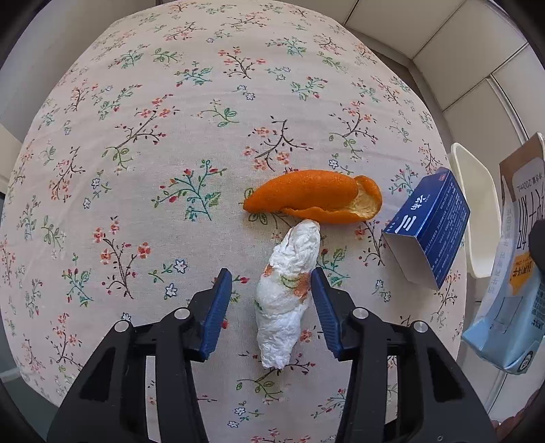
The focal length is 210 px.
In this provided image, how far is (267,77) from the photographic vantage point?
0.179m

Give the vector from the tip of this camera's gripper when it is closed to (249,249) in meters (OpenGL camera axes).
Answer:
(-0.016, 0.016, -0.014)

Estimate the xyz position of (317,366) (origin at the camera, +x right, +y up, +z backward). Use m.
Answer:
(0.036, -0.113, -0.134)

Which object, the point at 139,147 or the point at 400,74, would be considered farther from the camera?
the point at 400,74

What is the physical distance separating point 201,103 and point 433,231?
227 mm

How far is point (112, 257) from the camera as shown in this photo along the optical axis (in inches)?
4.80

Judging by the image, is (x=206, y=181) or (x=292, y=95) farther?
(x=292, y=95)

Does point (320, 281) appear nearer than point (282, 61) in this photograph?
Yes

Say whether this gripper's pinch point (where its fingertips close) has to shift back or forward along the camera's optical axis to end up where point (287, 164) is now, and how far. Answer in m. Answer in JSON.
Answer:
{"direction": "forward", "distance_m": 0.032}

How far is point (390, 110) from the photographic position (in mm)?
209

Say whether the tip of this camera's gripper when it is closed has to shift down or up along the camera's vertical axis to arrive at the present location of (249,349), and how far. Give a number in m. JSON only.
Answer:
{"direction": "down", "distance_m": 0.055}

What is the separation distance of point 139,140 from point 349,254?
0.651ft

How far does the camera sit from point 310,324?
14.1 centimetres

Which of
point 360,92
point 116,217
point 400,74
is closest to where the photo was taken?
point 116,217

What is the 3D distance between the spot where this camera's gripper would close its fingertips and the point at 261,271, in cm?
1.4

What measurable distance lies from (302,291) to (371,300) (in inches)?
3.08

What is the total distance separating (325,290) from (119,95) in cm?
25.3

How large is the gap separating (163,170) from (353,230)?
0.157 m

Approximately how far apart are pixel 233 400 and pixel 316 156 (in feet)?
0.690

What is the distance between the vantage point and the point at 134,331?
63 millimetres

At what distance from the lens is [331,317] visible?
80mm

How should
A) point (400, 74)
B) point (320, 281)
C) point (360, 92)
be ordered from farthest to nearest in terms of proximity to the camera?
1. point (400, 74)
2. point (360, 92)
3. point (320, 281)

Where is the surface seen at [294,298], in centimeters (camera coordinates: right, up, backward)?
(1.3, -4.4, -11.6)

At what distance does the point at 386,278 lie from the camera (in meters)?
0.161

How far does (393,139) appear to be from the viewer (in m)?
0.197

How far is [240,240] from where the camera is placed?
0.144 meters

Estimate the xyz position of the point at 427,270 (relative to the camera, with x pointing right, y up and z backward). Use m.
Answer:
(0.125, -0.038, -0.133)
